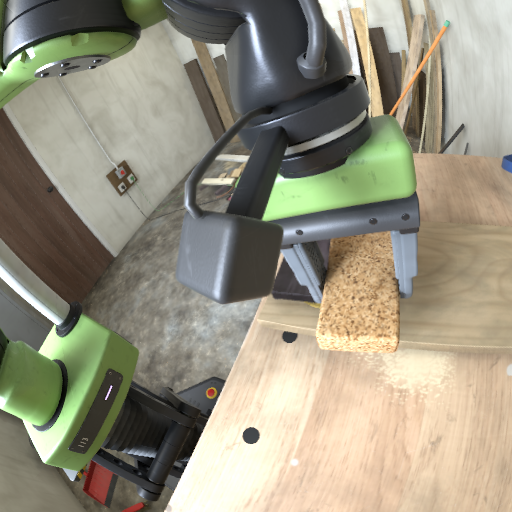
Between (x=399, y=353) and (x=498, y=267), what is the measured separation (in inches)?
6.40

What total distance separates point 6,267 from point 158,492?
0.537 m

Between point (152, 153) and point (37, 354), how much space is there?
2998 millimetres

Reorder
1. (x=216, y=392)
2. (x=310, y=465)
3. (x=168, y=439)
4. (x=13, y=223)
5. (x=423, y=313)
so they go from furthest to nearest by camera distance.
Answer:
1. (x=13, y=223)
2. (x=216, y=392)
3. (x=168, y=439)
4. (x=423, y=313)
5. (x=310, y=465)

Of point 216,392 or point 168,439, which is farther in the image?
point 216,392

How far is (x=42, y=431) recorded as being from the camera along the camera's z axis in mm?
251

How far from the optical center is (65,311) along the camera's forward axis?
1.332ft

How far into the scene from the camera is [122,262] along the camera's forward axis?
234.4 centimetres

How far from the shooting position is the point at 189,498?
17.5 cm

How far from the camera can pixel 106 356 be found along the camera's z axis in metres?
0.338

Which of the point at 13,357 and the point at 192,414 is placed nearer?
the point at 13,357

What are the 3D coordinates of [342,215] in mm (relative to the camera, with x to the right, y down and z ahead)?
(45, -21, 128)

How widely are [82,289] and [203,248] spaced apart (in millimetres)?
2723

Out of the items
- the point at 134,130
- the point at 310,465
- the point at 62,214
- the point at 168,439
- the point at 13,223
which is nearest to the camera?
the point at 310,465

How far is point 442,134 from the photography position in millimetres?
1431

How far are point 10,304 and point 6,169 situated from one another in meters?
1.163

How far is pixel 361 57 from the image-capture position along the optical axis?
210.1 cm

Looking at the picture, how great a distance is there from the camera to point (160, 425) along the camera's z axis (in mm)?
510

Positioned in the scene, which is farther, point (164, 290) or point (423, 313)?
point (164, 290)

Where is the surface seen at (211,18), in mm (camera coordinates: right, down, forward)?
(-16, -86, 63)

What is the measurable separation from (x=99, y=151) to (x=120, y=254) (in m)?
1.129

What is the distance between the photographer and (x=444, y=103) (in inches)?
47.01

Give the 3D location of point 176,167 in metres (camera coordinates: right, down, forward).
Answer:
(-1.055, -1.174, 3.153)
